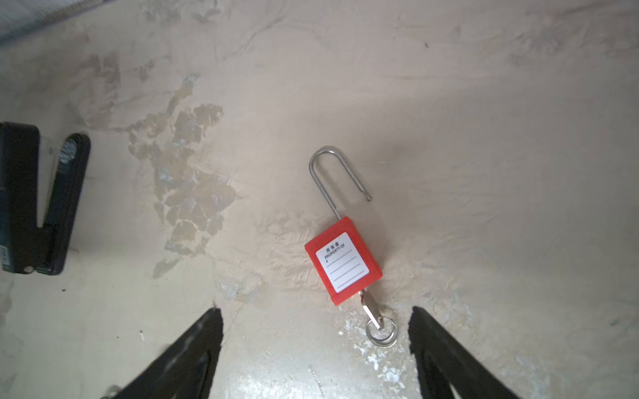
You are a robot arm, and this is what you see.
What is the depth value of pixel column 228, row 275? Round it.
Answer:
~20 centimetres
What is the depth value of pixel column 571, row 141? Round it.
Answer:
~15 centimetres
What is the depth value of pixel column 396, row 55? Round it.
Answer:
~19 centimetres
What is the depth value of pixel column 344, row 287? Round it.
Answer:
~15 centimetres
